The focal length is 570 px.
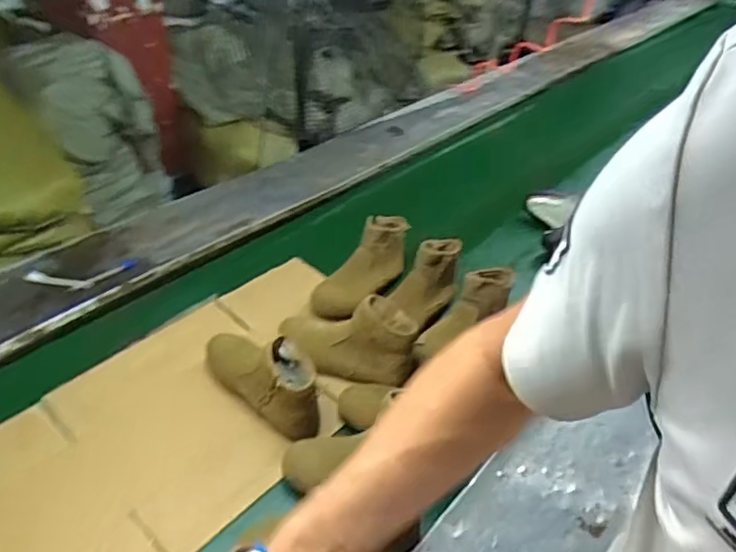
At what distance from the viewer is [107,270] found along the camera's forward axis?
128.1 cm

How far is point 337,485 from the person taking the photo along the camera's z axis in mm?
455

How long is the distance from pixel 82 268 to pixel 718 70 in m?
1.32

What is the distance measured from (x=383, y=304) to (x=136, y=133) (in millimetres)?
1599

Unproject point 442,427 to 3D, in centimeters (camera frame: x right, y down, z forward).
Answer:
(5.8, 11.7, 44.4)

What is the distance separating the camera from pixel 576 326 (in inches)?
10.76

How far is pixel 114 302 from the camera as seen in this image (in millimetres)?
1150

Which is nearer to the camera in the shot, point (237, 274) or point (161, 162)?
point (237, 274)

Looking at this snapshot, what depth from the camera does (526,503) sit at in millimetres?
854

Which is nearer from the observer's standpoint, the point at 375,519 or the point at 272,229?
the point at 375,519

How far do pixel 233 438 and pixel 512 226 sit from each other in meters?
0.87

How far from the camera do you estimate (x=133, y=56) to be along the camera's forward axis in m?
2.32

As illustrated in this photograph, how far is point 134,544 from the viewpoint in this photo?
2.864ft

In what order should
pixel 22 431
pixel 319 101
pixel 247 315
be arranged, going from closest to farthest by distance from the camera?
1. pixel 22 431
2. pixel 247 315
3. pixel 319 101

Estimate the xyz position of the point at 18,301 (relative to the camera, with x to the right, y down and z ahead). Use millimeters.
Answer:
(-704, 52, 1142)

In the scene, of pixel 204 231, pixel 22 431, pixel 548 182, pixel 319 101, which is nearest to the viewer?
pixel 22 431

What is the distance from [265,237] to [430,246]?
455 mm

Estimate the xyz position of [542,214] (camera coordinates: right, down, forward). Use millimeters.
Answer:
(450, -159, 1477)

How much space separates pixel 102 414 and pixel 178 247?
0.43 metres

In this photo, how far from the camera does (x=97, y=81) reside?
2019 mm

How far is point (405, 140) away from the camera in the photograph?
1754mm

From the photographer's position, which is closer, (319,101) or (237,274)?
(237,274)

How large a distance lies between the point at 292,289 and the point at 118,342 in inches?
14.65
